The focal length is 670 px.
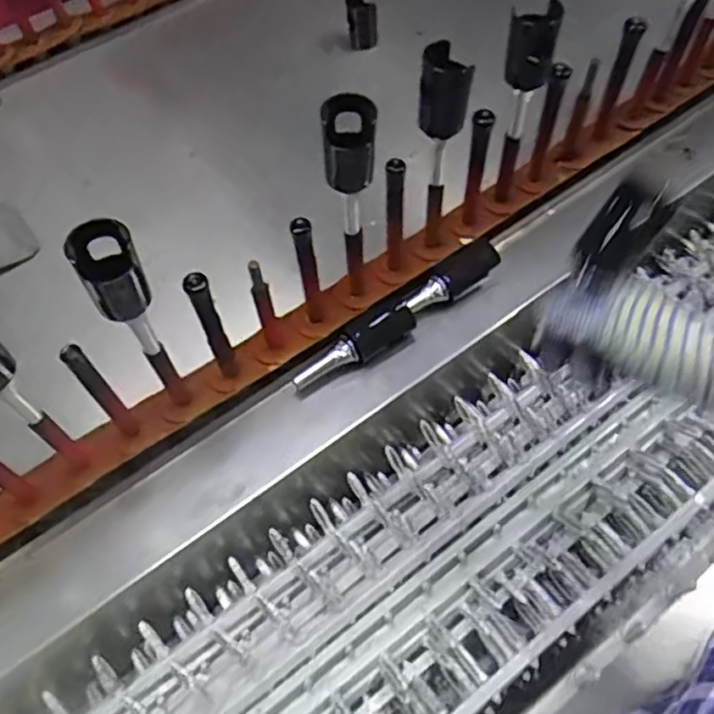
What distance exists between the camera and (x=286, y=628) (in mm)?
618

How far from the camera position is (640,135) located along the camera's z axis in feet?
2.652

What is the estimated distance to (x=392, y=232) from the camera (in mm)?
653

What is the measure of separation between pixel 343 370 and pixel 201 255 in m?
0.297

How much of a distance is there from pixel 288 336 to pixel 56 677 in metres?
0.379

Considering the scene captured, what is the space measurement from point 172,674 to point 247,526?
14.9cm

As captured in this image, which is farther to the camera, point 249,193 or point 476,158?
point 249,193

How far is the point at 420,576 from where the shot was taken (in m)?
0.648

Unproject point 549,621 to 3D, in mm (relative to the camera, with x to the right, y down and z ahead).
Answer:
(176, 242, 617)

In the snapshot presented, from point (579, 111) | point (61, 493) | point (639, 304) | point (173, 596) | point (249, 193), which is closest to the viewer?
point (639, 304)

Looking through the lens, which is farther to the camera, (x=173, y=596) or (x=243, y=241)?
(x=243, y=241)

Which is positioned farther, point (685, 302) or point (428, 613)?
point (685, 302)

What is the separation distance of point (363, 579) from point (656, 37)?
63.6 centimetres

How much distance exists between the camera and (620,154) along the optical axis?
0.790 meters

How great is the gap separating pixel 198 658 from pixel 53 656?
133 millimetres

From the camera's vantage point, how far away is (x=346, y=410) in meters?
0.681

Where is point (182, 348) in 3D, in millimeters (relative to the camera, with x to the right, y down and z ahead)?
(-232, -11, 889)

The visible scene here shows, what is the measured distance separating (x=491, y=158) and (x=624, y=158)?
0.191m

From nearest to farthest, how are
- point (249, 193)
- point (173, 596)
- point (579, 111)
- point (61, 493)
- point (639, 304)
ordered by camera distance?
point (639, 304) → point (61, 493) → point (173, 596) → point (579, 111) → point (249, 193)

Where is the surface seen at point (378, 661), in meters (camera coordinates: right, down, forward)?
(0.019, 0.273, 0.605)

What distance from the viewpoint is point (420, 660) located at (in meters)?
0.618

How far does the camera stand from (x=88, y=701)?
24.14 inches

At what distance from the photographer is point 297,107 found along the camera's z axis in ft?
3.173
